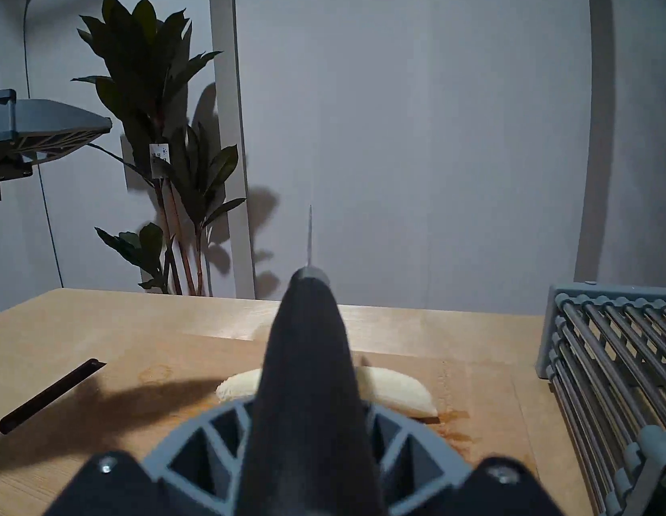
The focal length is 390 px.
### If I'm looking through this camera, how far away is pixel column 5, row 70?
In this image, the depth of pixel column 5, row 70 is roughly 173.0 centimetres.

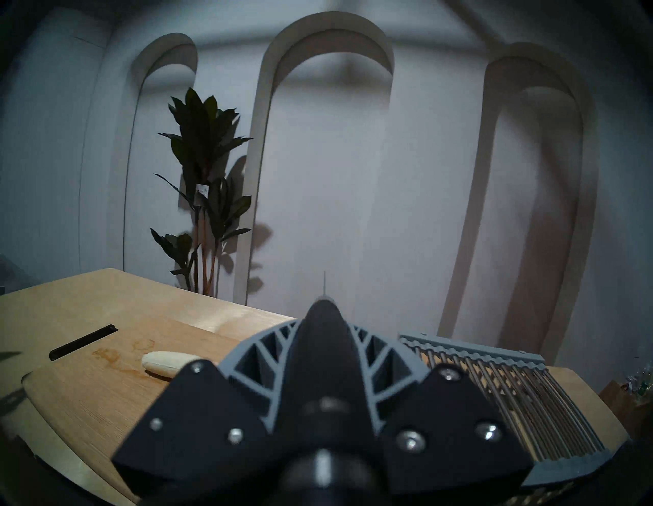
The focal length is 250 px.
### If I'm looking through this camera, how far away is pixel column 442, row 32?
In this image, the depth of pixel column 442, row 32 is roughly 115.4 centimetres.

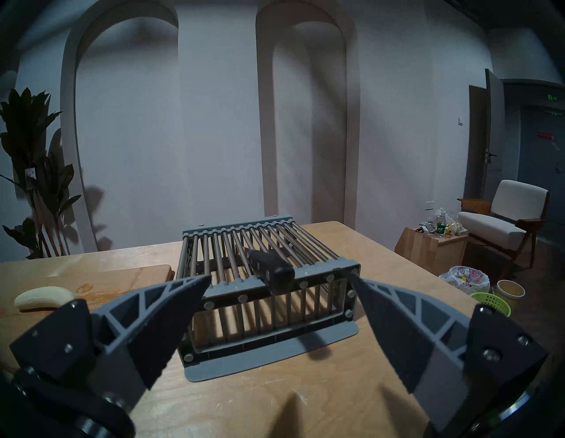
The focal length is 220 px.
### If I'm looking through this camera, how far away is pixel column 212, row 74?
In this image, the depth of pixel column 212, row 74 is roughly 125.0 centimetres.

